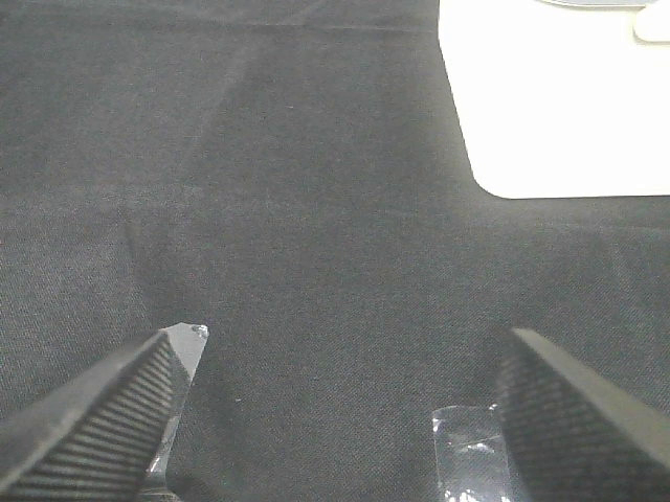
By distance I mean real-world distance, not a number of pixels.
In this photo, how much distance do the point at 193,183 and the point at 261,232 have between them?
9.5cm

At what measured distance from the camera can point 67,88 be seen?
610 millimetres

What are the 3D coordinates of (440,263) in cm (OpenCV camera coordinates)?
(8.7, 2.5, 43.5)

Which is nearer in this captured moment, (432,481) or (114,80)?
(432,481)

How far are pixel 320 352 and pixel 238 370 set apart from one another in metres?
0.06

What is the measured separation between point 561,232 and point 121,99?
1.572 ft

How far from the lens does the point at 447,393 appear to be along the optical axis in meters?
0.36

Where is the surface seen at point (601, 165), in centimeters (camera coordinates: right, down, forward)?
(23.9, -6.1, 47.5)

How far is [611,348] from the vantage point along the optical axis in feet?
1.25

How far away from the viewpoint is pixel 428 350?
385mm

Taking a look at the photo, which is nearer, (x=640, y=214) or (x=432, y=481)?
(x=432, y=481)

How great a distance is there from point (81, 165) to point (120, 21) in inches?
11.09

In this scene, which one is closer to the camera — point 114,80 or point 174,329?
point 174,329

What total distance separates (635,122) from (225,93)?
0.41 metres

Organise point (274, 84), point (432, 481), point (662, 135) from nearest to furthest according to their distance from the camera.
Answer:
point (432, 481), point (662, 135), point (274, 84)

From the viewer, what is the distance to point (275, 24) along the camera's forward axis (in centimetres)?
68.6

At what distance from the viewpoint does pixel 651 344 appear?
38.2cm

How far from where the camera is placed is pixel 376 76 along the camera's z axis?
60.4 cm

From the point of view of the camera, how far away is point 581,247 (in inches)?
17.32

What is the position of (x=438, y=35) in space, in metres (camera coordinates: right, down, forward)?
(0.128, -0.246, 0.654)

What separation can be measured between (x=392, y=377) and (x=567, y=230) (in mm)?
206

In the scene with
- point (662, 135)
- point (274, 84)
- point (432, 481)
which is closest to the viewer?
point (432, 481)

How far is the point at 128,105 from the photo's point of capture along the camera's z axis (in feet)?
1.92
